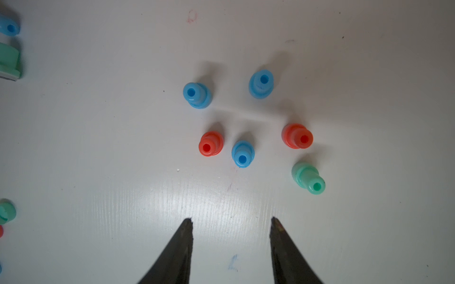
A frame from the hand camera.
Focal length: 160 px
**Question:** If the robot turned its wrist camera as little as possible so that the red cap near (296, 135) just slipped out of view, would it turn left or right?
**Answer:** Left

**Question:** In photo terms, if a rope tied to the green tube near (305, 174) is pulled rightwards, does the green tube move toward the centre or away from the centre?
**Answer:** Away from the centre

